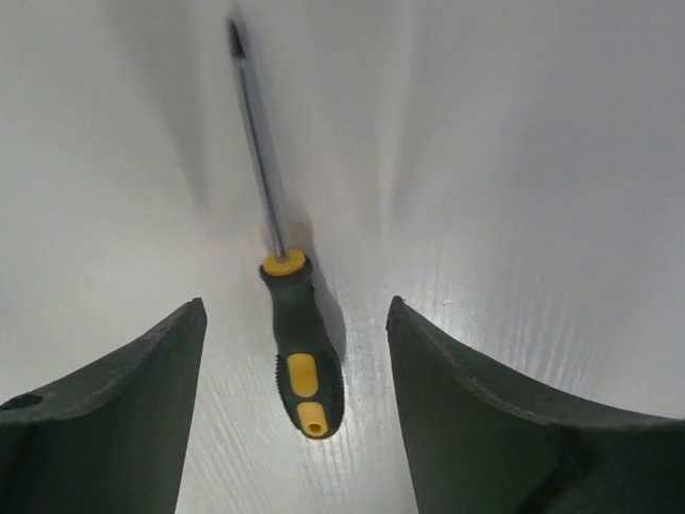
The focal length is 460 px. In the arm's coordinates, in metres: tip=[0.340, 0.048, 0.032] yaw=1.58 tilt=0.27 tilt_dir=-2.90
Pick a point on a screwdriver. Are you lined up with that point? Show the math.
Screwdriver: pixel (308, 368)
Going straight down, the gripper lands at: (298, 288)
Offset right in the picture ≈ 0.005 m
Offset up in the picture ≈ -0.032 m
Picture right, in the arm's axes = (cos(yaw), sin(yaw)) = (cos(1.58), sin(1.58)) = (-0.009, 1.000)
Picture up, in the arm's axes = (-sin(yaw), cos(yaw)) = (-1.000, -0.009)
Move = offset right * picture right + offset up * picture up = 0.005 * (-0.009, 1.000) + (-0.032) * (-1.000, -0.009) = (0.032, 0.005) m
New position = tip + move = (0.340, 0.048) + (0.032, 0.005) = (0.372, 0.053) m
Distance to move = sqrt(0.032^2 + 0.005^2) = 0.032 m
Lined up (within 0.02 m)? 0.032 >= 0.02, so no
